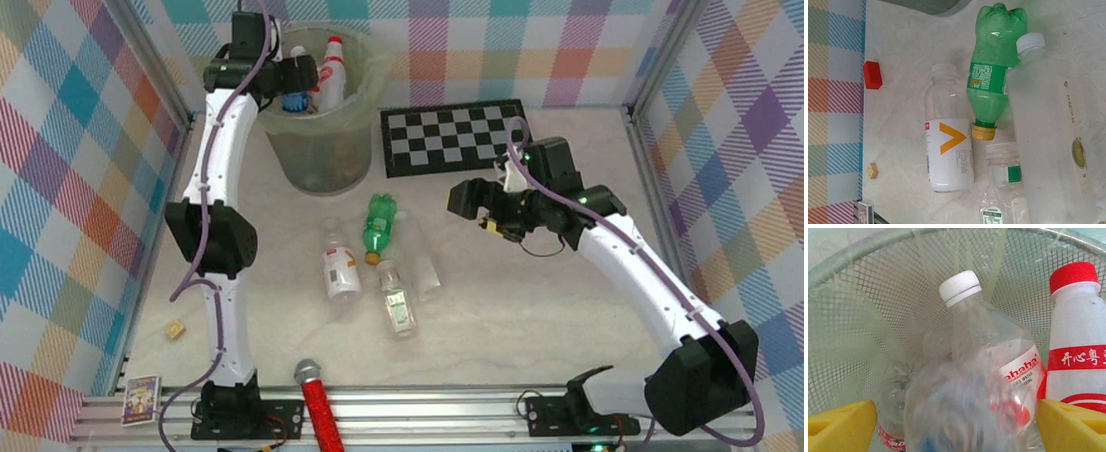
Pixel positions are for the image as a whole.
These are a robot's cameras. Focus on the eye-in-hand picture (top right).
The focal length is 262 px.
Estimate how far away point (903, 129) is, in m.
0.552
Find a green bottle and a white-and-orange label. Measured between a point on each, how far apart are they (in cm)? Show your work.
Green bottle: at (992, 64), depth ≈ 29.8 cm
White-and-orange label: at (948, 151), depth ≈ 35.5 cm
Offset in the image plane ≈ 11.5 cm
Depth offset = 35.5 − 29.8 = 5.7 cm
Total distance = √(offset in the image plane² + depth offset²) = √(11.5² + 5.7²) = 12.8 cm
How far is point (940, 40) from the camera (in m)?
0.453
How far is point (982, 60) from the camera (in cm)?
30.2
